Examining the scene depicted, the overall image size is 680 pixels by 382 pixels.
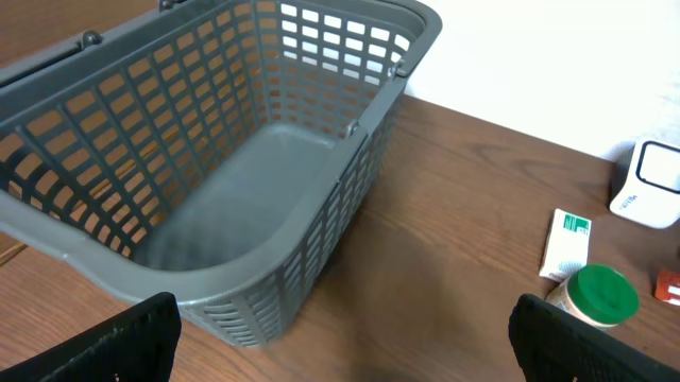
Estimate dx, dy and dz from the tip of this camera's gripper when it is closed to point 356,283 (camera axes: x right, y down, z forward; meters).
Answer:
(0.019, 0.094, 0.382)

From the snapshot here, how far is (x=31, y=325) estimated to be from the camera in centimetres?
41.9

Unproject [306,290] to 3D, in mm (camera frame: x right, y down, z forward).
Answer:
(-43, 116, 406)

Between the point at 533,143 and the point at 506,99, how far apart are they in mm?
104

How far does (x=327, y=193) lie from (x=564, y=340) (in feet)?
0.519

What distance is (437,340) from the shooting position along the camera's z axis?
0.433 metres

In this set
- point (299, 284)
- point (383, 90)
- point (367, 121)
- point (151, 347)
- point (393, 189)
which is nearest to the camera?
point (151, 347)

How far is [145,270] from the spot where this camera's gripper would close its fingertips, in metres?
0.133

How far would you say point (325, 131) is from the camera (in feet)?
1.984

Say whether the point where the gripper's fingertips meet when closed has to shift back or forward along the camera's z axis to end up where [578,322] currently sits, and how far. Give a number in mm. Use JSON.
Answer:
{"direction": "back", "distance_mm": 20}

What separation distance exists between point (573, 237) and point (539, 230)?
4.9 centimetres

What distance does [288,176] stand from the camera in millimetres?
560

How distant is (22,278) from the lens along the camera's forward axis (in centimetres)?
45.6

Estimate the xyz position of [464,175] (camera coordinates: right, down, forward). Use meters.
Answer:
(0.217, -0.028, 0.616)

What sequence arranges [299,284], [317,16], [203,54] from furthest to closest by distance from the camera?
1. [317,16]
2. [203,54]
3. [299,284]

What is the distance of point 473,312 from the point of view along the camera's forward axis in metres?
0.456

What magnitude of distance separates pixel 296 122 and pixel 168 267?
318mm

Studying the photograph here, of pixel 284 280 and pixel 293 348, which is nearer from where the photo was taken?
pixel 284 280

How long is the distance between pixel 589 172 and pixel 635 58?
0.198 metres

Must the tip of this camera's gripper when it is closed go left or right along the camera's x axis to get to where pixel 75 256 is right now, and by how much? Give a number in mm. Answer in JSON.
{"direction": "left", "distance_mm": 140}

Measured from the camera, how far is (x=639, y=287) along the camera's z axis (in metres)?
0.487

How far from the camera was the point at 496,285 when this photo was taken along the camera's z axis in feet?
1.582

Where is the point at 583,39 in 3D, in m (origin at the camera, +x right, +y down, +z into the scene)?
(0.387, -0.244, 0.549)

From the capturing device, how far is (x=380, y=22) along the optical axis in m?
0.446

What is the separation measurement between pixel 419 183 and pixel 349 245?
0.178m

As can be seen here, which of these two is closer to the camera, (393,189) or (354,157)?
(354,157)

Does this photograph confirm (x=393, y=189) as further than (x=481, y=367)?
Yes
